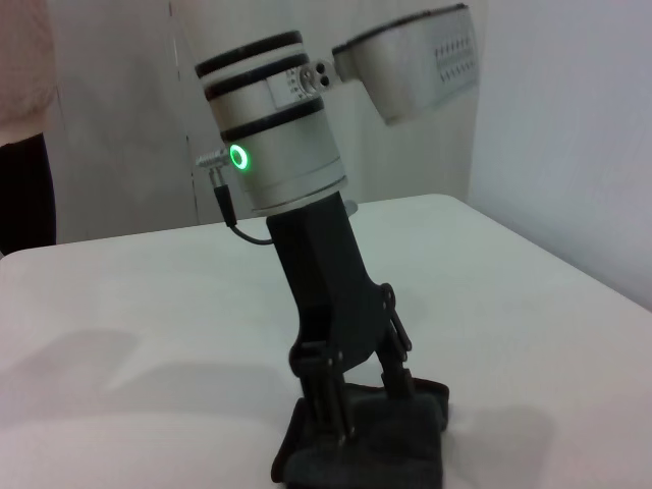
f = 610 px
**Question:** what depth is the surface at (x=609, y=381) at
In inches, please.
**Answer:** 19.3

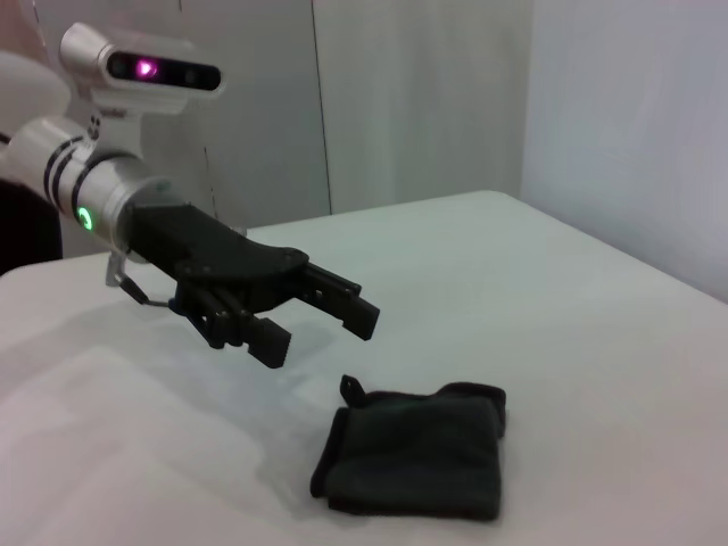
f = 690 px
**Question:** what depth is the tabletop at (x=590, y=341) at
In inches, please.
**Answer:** 21.4

